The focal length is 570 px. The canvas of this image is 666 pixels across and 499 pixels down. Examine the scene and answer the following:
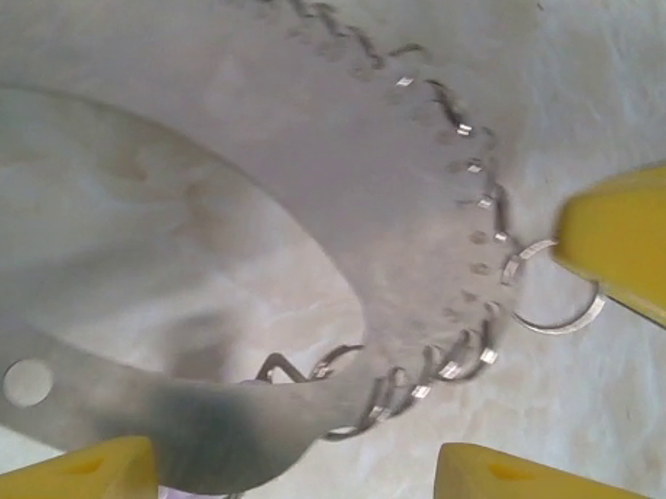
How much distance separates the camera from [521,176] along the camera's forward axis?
0.957 ft

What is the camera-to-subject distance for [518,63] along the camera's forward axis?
308 mm

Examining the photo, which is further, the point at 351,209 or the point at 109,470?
the point at 351,209

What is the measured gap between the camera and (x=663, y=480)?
339mm

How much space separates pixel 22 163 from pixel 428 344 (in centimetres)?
11.1

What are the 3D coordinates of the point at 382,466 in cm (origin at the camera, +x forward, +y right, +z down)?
(20.4, 1.8, 7.7)

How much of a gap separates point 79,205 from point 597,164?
11.83 inches

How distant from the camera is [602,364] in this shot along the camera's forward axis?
31.5cm

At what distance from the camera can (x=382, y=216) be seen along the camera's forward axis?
136 millimetres

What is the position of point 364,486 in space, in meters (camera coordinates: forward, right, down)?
(0.197, 0.011, 0.082)

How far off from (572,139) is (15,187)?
292mm

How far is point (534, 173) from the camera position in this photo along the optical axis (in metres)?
0.300

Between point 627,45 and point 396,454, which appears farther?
point 627,45

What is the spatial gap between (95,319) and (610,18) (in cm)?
38.9

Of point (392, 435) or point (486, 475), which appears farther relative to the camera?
point (392, 435)

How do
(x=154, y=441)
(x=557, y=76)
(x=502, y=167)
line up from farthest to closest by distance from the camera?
1. (x=557, y=76)
2. (x=502, y=167)
3. (x=154, y=441)

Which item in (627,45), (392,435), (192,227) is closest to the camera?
(192,227)

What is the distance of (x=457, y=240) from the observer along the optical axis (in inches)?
5.39

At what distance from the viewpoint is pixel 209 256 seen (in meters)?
0.172

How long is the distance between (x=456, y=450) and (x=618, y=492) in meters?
0.022

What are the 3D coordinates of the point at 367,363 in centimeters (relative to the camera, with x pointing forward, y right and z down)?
(12.2, 0.7, 2.4)

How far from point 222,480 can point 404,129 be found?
91 millimetres

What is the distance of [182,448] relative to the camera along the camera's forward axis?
11.0 centimetres
